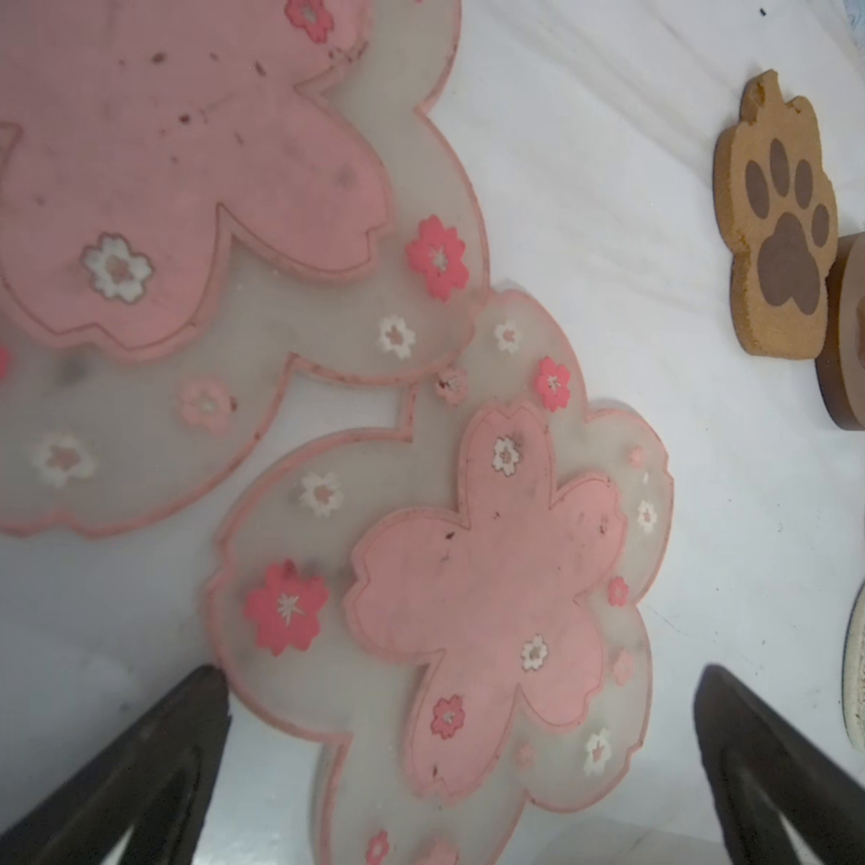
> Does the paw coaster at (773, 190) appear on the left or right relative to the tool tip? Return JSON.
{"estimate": "right"}
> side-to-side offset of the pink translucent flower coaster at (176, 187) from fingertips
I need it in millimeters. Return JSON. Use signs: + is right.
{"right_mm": -52}
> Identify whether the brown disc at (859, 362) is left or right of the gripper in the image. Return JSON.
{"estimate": "right"}
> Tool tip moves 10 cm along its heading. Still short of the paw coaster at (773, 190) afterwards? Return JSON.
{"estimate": true}
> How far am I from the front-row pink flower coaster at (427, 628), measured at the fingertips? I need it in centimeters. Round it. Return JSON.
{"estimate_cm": 3}
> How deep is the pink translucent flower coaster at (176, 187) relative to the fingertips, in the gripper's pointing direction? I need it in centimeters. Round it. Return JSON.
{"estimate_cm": 4}
